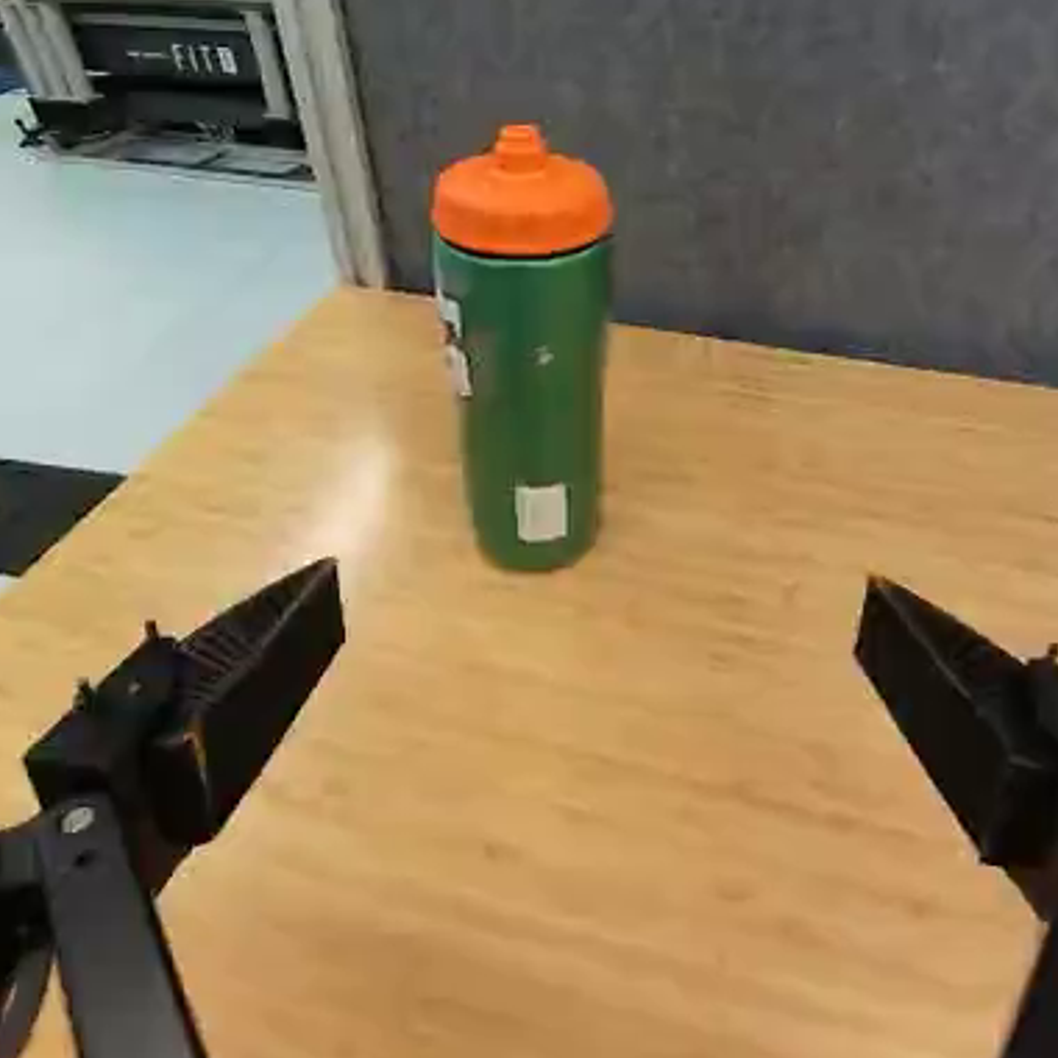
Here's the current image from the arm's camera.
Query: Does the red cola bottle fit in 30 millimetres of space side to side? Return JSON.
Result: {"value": null}
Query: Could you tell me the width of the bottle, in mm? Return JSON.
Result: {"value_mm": 66}
